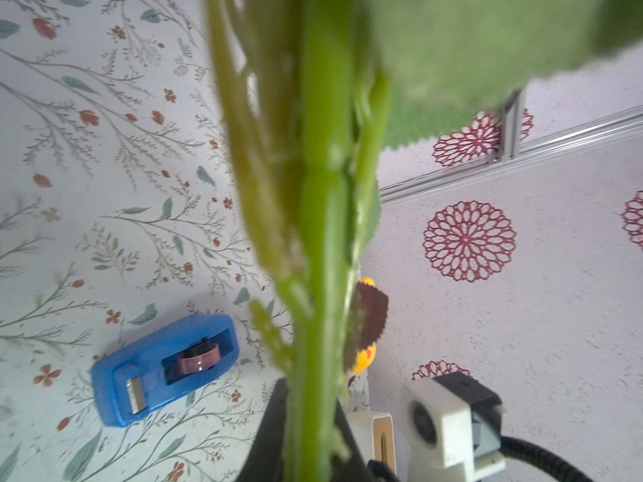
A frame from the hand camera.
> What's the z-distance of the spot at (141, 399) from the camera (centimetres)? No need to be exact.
21
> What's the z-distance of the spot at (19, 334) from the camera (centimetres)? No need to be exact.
18
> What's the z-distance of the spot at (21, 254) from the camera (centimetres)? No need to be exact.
19
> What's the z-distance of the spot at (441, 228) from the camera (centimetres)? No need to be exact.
74
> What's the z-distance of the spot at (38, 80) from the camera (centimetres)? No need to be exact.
21
